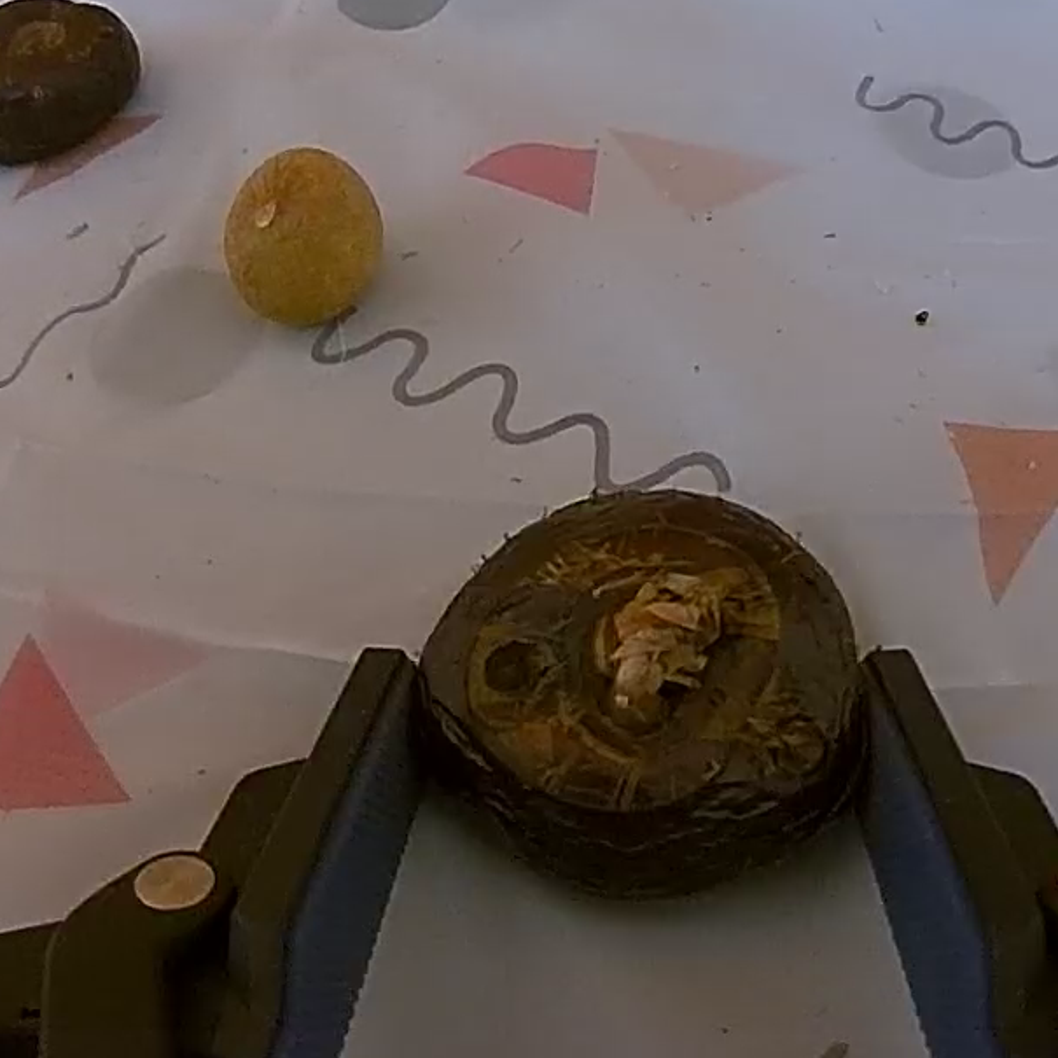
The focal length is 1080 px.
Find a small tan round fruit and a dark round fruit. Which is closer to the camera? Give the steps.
Small tan round fruit: pixel (301, 238), depth ~ 15.4 cm
Dark round fruit: pixel (689, 784), depth ~ 9.6 cm
Comparison: 9.6 < 15.4
Closer to the camera: dark round fruit
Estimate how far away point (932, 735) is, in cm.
9.5
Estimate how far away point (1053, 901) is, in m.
0.071
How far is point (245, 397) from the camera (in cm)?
15.4
